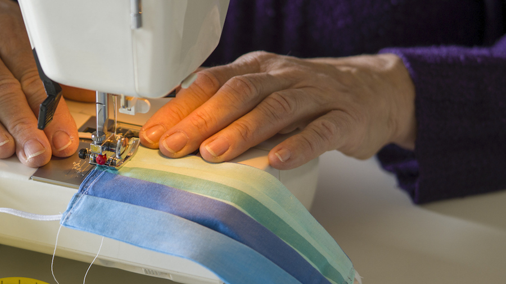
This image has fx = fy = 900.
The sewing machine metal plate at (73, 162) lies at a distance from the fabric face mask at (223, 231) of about 10.3 centimetres.
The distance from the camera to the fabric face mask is 46.0 centimetres.
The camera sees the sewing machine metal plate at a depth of 51.2 centimetres.
